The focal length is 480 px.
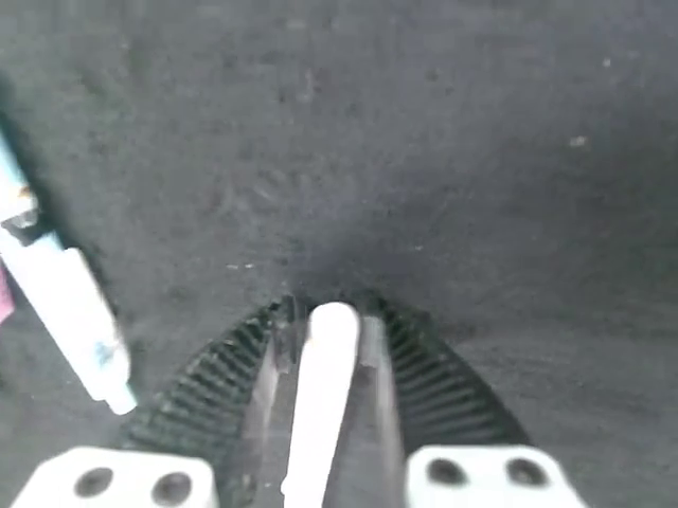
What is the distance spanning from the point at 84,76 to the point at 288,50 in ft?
0.132

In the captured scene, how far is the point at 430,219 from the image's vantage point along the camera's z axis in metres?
0.099

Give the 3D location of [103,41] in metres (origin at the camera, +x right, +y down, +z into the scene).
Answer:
(-0.041, -0.037, 0.086)

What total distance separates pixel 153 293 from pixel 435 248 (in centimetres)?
7.3

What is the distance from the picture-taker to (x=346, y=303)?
0.377 ft

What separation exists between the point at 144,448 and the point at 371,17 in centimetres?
8.1

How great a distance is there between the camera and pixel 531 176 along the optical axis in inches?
3.54

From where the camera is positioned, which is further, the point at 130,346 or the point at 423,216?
the point at 130,346

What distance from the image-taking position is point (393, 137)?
89mm

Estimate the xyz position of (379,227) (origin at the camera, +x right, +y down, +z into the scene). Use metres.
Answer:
(0.010, -0.004, 0.102)

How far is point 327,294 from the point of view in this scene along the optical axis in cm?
11.5

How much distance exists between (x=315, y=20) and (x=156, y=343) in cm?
9.9

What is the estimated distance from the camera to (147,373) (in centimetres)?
14.7

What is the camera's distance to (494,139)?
0.284 ft

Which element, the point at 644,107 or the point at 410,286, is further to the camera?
the point at 410,286

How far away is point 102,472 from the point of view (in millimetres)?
76

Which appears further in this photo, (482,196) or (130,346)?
(130,346)

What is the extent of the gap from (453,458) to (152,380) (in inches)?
4.09

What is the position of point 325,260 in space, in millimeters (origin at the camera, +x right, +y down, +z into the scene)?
(-2, 3, 109)

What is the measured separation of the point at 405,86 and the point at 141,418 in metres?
0.076

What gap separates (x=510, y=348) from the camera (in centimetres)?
11.8
